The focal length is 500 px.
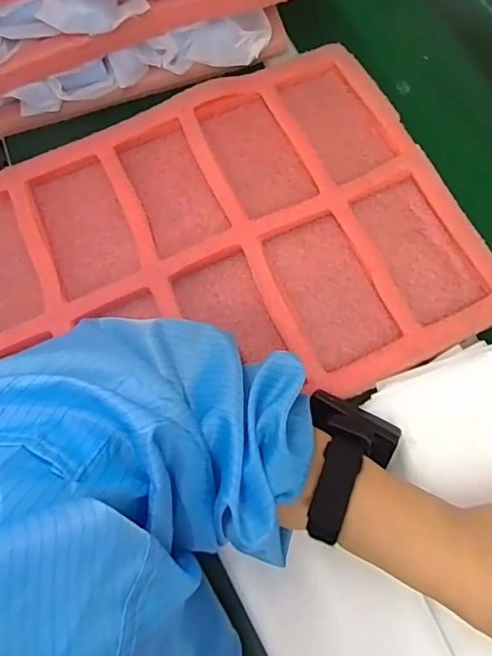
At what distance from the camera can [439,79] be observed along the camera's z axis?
511 millimetres

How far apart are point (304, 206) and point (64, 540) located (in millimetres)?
339

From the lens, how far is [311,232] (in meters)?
0.464

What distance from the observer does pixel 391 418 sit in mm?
410

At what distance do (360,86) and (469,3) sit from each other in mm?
233

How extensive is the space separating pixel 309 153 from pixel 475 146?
18.5cm

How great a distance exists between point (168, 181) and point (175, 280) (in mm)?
110

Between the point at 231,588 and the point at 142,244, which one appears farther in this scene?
the point at 142,244

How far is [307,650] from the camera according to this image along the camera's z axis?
1.316ft

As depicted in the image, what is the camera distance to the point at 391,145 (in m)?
0.473

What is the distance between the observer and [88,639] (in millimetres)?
205

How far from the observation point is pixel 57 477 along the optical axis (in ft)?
0.793

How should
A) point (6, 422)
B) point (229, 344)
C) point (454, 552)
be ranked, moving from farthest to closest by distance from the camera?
1. point (229, 344)
2. point (454, 552)
3. point (6, 422)

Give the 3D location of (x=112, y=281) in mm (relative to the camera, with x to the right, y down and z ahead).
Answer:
(-121, -46, 454)

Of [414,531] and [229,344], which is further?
[229,344]

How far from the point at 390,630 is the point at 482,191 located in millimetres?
388

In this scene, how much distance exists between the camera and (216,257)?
0.454 meters

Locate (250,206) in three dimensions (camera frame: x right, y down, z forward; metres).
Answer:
(0.004, -0.121, 0.472)

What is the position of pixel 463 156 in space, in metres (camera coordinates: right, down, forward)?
(0.231, -0.184, 0.499)

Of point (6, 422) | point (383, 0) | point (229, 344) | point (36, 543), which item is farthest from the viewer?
point (383, 0)

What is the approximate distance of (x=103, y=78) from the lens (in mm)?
479

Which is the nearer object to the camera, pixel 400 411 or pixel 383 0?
pixel 400 411

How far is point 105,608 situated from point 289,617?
9.12 inches
